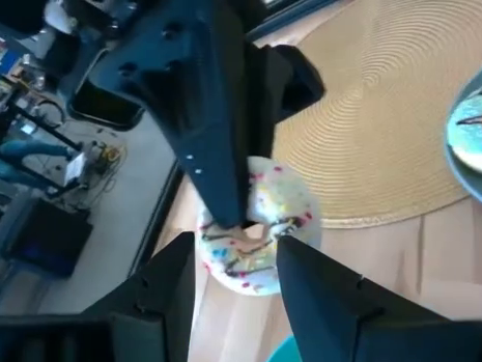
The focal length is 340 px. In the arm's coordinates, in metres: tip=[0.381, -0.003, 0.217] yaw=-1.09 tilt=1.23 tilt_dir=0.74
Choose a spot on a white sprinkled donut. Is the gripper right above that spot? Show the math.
White sprinkled donut: at (241, 260)
Where the gripper would land: (263, 267)
Offset right in the image ≈ -0.007 m
Offset up in the image ≈ 0.004 m
Image right, in the arm's axes = (cos(yaw), sin(yaw)) = (cos(-1.09), sin(-1.09)) = (0.462, -0.887)
Image up, in the arm's axes = (-sin(yaw), cos(yaw)) = (0.887, 0.462)
Move = offset right × image right + offset up × image up = -0.007 × (0.462, -0.887) + 0.004 × (0.887, 0.462) = (0.000, 0.008) m
Target = tip + move = (0.381, -0.003) + (0.000, 0.008) = (0.381, 0.005) m
Length of the move = √(0.000² + 0.008²) = 0.008 m
Lined up (within 0.02 m)? 0.008 < 0.02, so yes
